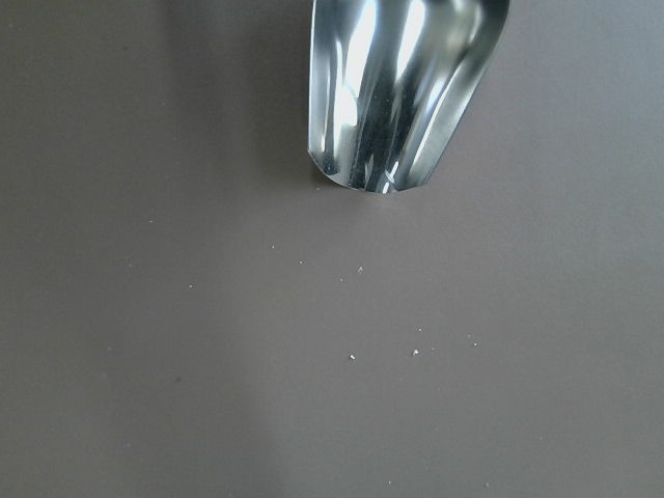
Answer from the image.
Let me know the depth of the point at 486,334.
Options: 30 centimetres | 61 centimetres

30 centimetres

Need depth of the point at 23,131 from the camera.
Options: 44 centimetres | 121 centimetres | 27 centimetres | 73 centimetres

27 centimetres

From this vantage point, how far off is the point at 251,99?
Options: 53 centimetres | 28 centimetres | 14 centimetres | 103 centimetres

28 centimetres

